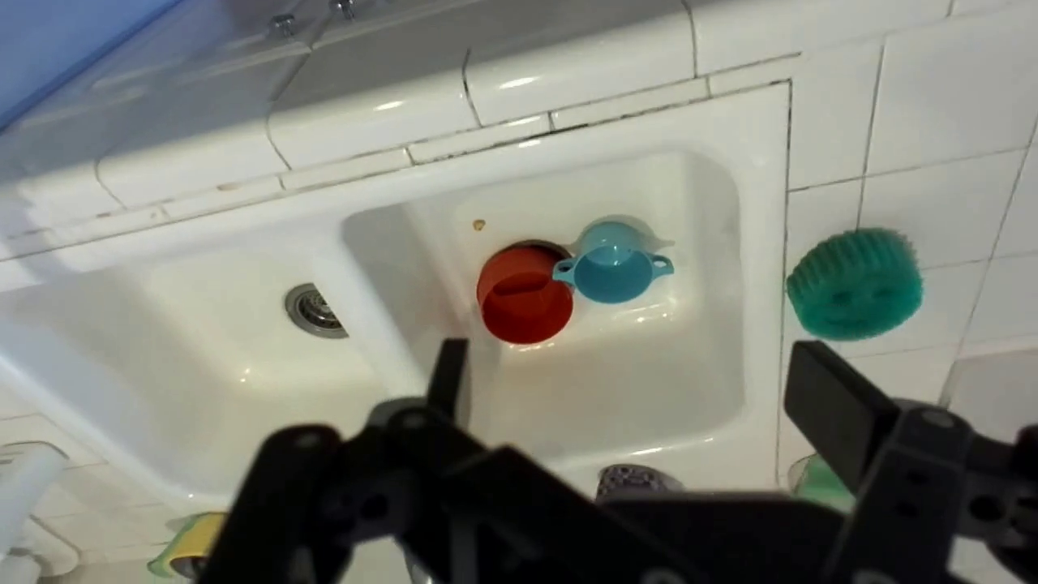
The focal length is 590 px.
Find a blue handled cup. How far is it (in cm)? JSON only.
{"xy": [614, 270], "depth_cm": 76.1}
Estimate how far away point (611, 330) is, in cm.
85.7
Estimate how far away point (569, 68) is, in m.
0.406
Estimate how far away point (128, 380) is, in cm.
78.9
